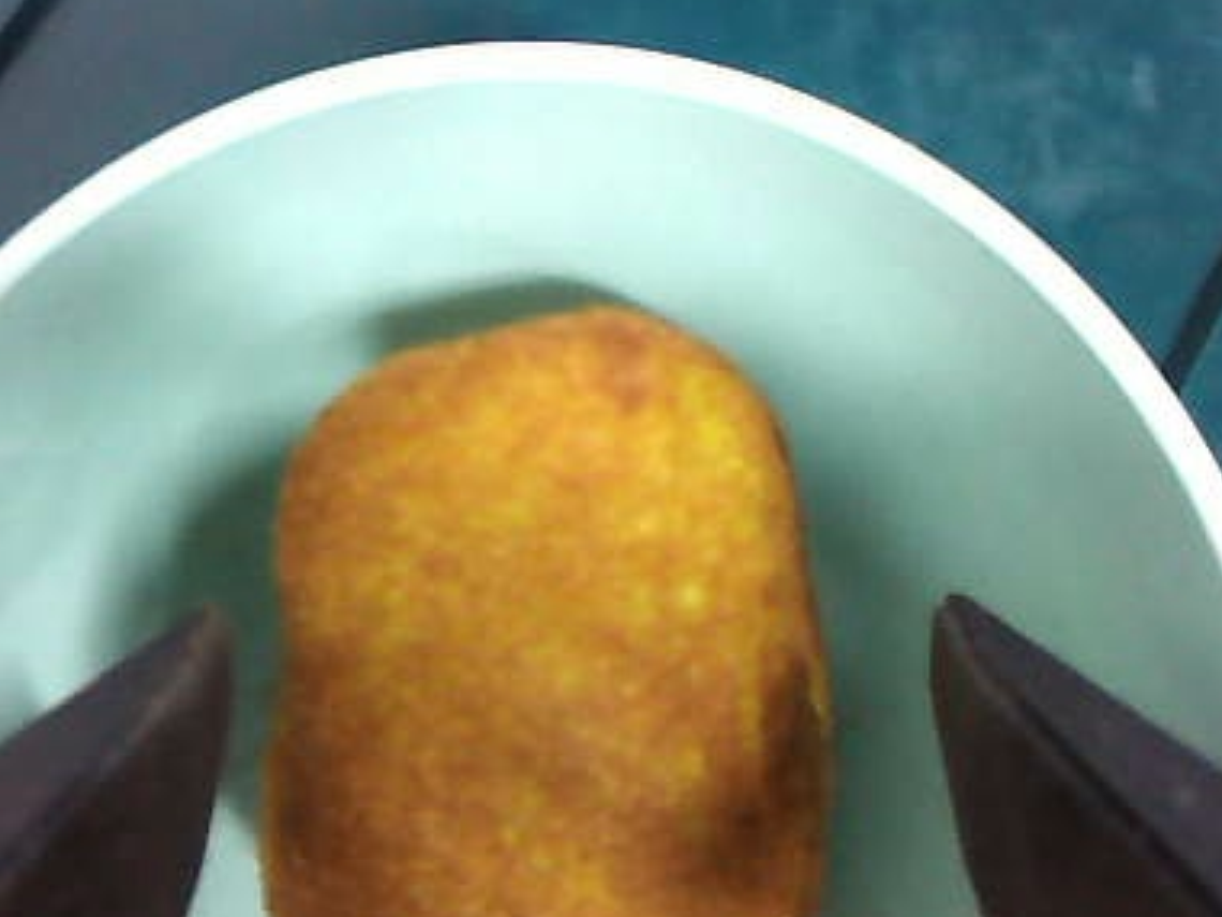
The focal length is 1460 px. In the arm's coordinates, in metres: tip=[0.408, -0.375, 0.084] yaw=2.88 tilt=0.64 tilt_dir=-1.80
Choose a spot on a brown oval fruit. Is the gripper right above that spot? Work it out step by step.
Brown oval fruit: at (548, 696)
Where the gripper would land: (600, 647)
Offset right in the image ≈ -0.004 m
Offset up in the image ≈ -0.004 m
Image right, in the arm's axes = (cos(yaw), sin(yaw)) = (cos(2.88), sin(2.88)) = (-0.966, 0.259)
Image up, in the arm's axes = (-sin(yaw), cos(yaw)) = (-0.259, -0.966)
Move = offset right · image right + offset up · image up = -0.004 · (-0.966, 0.259) + (-0.004) · (-0.259, -0.966) = (0.005, 0.003) m
Target = tip + move = (0.408, -0.375) + (0.005, 0.003) = (0.413, -0.372) m
Distance to move = √(0.005² + 0.003²) = 0.006 m
Lined up (within 0.02 m)? 0.006 < 0.02, so yes
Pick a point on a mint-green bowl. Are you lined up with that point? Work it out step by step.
Mint-green bowl: at (982, 394)
Where the gripper would land: (600, 647)
Offset right in the image ≈ 0.036 m
Offset up in the image ≈ 0.022 m
Image right, in the arm's axes = (cos(yaw), sin(yaw)) = (cos(2.88), sin(2.88)) = (-0.966, 0.259)
Image up, in the arm's axes = (-sin(yaw), cos(yaw)) = (-0.259, -0.966)
Move = offset right · image right + offset up · image up = 0.036 · (-0.966, 0.259) + 0.022 · (-0.259, -0.966) = (-0.040, -0.012) m
Target = tip + move = (0.408, -0.375) + (-0.040, -0.012) = (0.368, -0.387) m
Distance to move = √((-0.040)² + (-0.012)²) = 0.042 m
Lined up (within 0.02 m)? 0.042 ≥ 0.02, so no
